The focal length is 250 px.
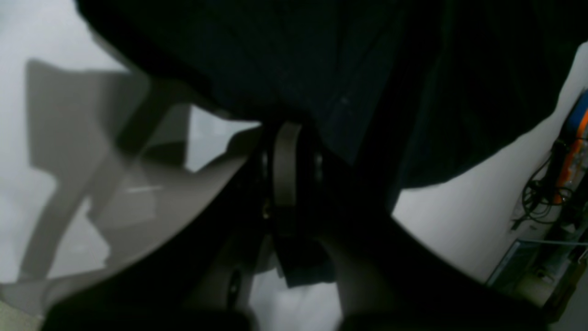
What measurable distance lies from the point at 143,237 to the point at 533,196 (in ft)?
1.685

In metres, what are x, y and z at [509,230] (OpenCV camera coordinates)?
(0.351, 0.105, 0.408)

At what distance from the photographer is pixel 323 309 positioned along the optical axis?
0.739ft

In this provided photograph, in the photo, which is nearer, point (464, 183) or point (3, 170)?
point (3, 170)

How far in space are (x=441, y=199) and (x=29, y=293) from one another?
28.4 cm

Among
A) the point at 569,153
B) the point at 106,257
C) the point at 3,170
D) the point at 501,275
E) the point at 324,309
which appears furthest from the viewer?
the point at 501,275

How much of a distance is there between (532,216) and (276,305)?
0.505m

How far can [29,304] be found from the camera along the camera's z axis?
102mm

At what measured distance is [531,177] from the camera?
0.336 meters

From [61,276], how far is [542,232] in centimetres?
78.7

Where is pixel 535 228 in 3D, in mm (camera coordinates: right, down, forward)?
(479, 124, 494)

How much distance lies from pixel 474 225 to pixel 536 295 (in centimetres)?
64.0

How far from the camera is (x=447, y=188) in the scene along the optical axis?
234 mm

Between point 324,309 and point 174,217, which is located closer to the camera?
point 174,217

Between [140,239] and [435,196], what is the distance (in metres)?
0.229

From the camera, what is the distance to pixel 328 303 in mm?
224

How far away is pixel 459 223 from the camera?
28.7cm

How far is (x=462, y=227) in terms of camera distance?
29.7 centimetres

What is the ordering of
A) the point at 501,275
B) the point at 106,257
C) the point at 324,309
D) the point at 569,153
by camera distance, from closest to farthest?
1. the point at 106,257
2. the point at 324,309
3. the point at 569,153
4. the point at 501,275

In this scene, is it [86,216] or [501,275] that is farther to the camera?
[501,275]

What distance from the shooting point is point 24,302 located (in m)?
0.101

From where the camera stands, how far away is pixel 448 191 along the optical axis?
237 mm

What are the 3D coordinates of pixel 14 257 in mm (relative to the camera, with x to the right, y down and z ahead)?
(-105, 34, 92)
